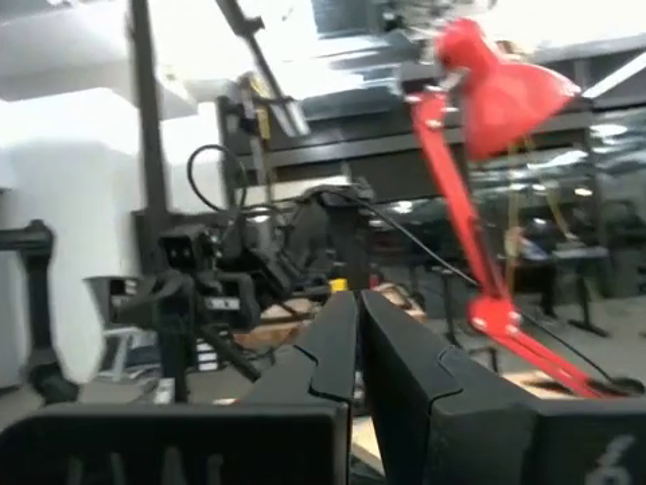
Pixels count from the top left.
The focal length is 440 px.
1. Depth estimate for the point at (292, 319), please. Use m. Tell me briefly.
The camera depth at the point at (292, 319) is 1.96m.
2. How far into the scene is the point at (553, 222), counting from the camera? Use m. Tell me briefly.
The depth of the point at (553, 222) is 4.58m.
3. what's the real distance the point at (463, 224) to the point at (487, 239)
Use m. Answer in a sentence.
The distance separating the point at (463, 224) and the point at (487, 239) is roughly 0.03m.
